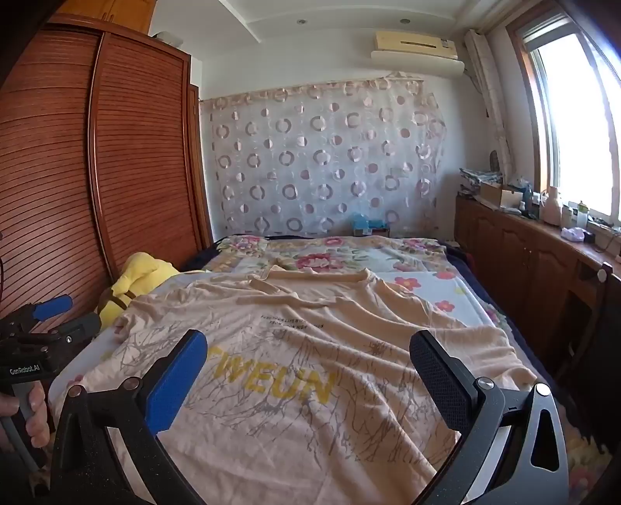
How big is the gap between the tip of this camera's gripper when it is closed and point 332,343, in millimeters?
170

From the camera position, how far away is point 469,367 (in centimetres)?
21.4

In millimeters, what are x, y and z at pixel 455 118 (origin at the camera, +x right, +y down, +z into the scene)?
(1374, -1372, 1626)

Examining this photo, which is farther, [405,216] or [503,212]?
[405,216]

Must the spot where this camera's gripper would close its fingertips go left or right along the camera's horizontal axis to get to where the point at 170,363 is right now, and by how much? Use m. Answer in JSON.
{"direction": "left", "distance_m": 0.053}

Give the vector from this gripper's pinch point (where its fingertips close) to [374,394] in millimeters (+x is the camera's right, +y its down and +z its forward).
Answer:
(63, 91, 74)

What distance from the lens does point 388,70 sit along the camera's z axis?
5.153 feet

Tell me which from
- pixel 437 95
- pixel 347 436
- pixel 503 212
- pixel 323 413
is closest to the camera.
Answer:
pixel 347 436

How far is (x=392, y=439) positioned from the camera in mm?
154

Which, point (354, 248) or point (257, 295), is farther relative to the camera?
point (354, 248)

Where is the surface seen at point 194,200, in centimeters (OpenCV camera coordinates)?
(-72.7, -40.2, 134.9)

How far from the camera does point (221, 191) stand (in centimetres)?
225.0

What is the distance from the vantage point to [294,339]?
1.013 ft

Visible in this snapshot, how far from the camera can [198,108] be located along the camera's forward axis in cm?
186.8

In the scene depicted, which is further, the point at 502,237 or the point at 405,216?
the point at 405,216

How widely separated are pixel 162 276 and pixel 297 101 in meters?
1.925

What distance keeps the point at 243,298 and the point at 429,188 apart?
2061 mm

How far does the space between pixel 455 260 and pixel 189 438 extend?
4.392ft

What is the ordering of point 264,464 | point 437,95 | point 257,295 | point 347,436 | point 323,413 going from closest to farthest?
point 264,464 → point 347,436 → point 323,413 → point 257,295 → point 437,95

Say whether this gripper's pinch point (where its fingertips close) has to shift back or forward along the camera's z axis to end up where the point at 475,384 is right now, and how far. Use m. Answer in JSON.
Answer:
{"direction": "back", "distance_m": 0.072}

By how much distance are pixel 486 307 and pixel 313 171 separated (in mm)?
1793

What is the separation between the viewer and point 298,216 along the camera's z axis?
2241mm

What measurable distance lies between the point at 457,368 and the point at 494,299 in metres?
1.758

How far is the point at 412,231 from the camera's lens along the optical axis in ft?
6.838

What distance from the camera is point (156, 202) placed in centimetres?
103.0

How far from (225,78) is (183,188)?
5.101ft

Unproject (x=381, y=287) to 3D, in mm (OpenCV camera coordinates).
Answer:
(124, 40, 397)
